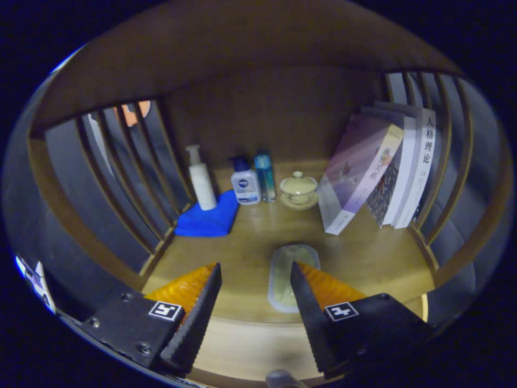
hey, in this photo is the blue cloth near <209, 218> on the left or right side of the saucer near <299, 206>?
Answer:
Left
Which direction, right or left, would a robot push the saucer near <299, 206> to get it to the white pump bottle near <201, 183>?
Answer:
Left
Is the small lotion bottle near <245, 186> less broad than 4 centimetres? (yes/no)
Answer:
No
